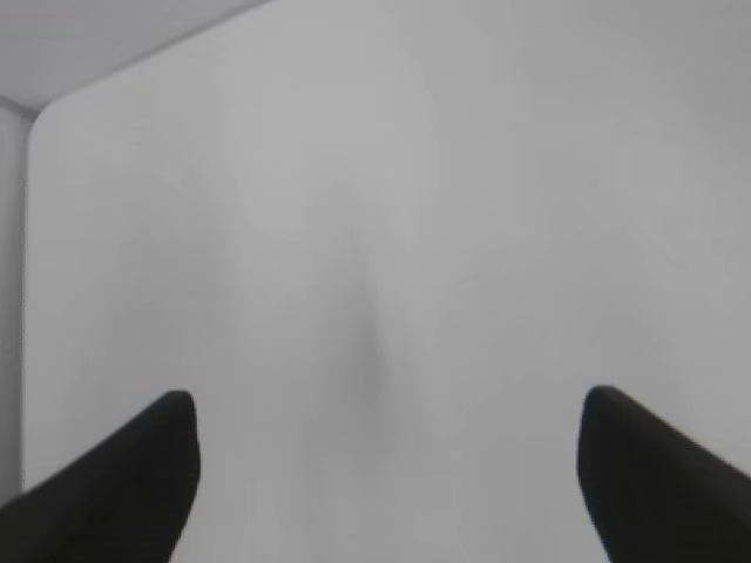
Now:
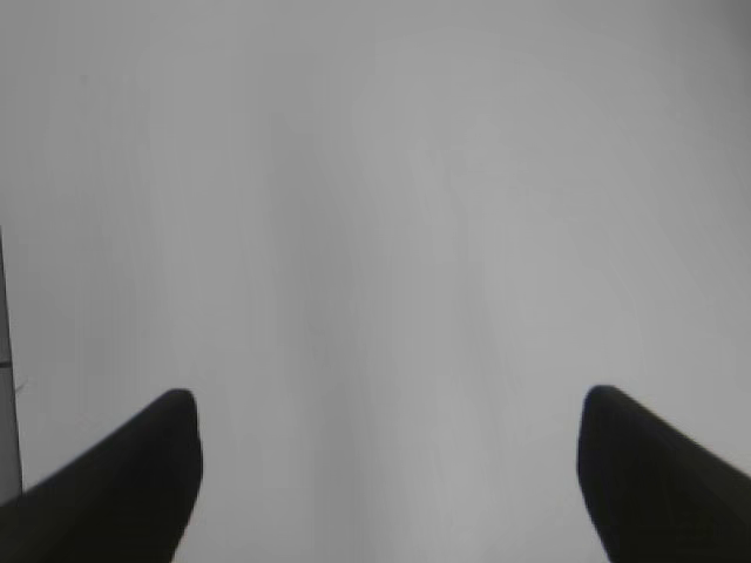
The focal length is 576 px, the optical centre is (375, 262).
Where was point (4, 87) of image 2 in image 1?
[36, 349]
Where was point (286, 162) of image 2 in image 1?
[355, 483]
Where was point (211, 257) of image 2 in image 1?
out of view
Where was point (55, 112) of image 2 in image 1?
[82, 384]
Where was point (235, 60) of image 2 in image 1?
[289, 316]
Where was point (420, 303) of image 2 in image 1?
out of view
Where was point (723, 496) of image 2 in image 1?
on the gripper
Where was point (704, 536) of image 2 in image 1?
on the gripper
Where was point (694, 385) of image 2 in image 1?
out of view
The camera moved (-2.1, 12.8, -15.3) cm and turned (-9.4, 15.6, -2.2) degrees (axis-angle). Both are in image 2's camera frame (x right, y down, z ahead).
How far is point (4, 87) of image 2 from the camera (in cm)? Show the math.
Match in image 1: (36, 349)
Lens distortion: small
With the camera's turn undone = (36, 349) rotated by (9.4, -15.6, 2.2) degrees = (-219, 243)
Disparity in x = -219 − 4 = -223 px
Pixels from centre = -219 − 375 = -594 px
Depth = (focal length × move right − pixels from centre × move ahead) / disparity = (576 × (-2.1) − (-594) × (-15.3)) / (-223) = (-1209.6 − 9088.2) / (-223) = -10297.8 / (-223) = 46.2 cm
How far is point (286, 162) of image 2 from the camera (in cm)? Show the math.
Match in image 1: (355, 483)
Lens distortion: small
With the camera's turn undone = (355, 483) rotated by (9.4, -15.6, 2.2) degrees = (190, 384)
Disparity in y = 384 − 162 = 222 px
Pixels from centre = 384 − 262 = 122 px
Depth = (focal length × move down − pixels from centre × move ahead) / disparity = (576 × 12.8 − 122 × (-15.3)) / 222 = (7372.8 − (-1866.6)) / 222 = 9239.4 / 222 = 41.6 cm
